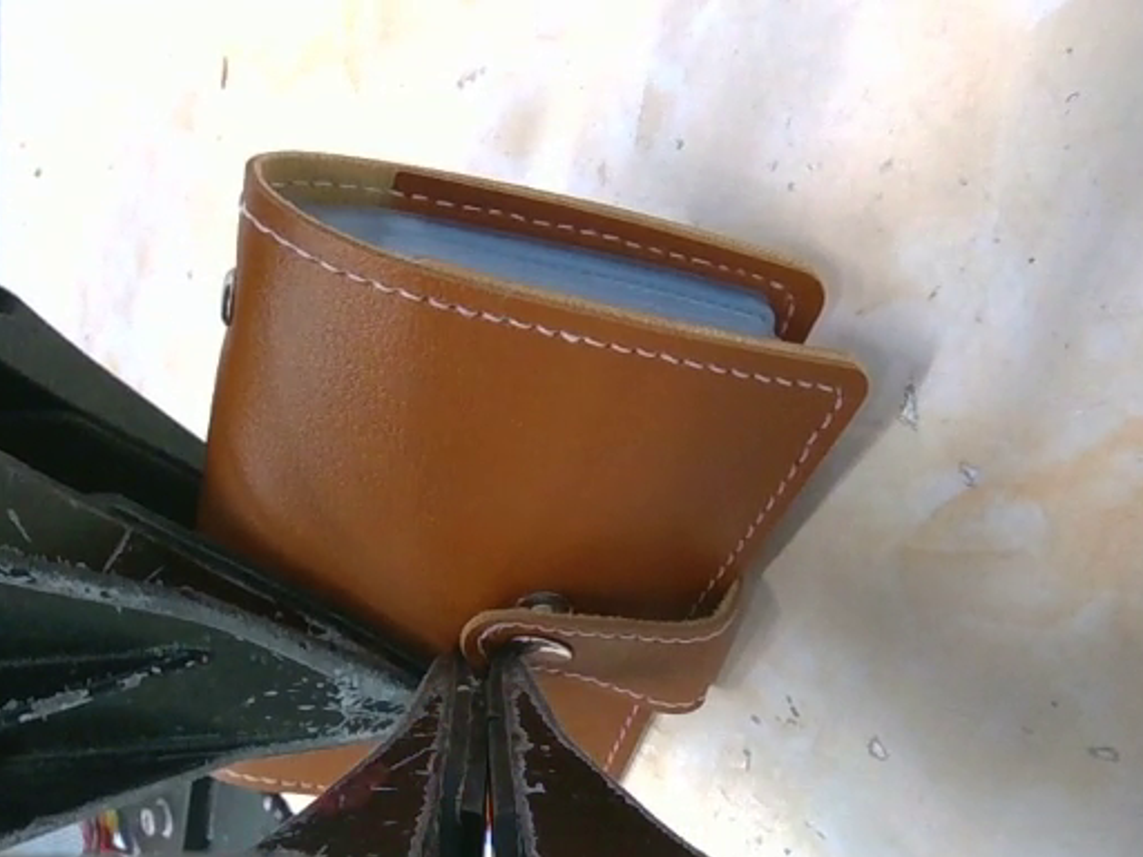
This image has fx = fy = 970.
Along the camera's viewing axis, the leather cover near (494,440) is 11.6 cm out.
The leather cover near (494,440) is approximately 7.5 cm in width.
